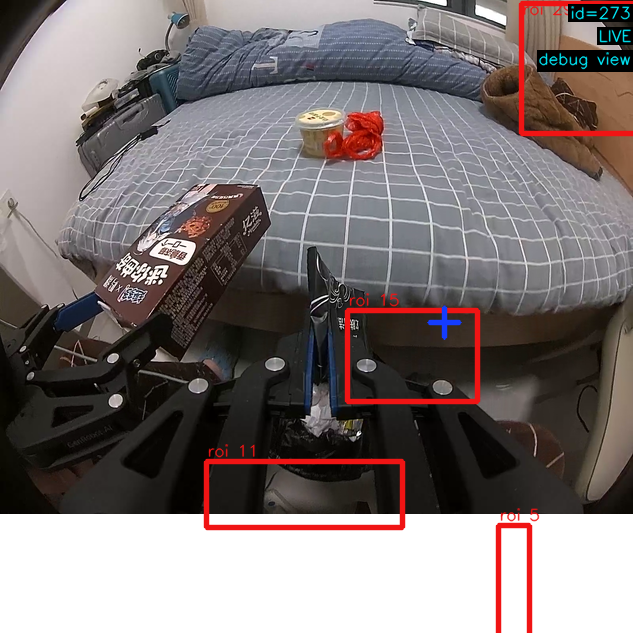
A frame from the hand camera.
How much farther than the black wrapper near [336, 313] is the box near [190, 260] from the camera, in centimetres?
2.9cm
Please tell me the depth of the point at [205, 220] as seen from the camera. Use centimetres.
16.5cm
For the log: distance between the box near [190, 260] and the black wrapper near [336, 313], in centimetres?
9.6cm
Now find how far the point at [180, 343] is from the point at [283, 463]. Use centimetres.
35.5cm
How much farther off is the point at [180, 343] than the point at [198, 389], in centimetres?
6.8cm
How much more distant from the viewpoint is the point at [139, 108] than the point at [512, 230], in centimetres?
45.1cm
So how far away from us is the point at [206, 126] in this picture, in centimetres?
58.1cm
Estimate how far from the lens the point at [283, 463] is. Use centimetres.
30.9cm
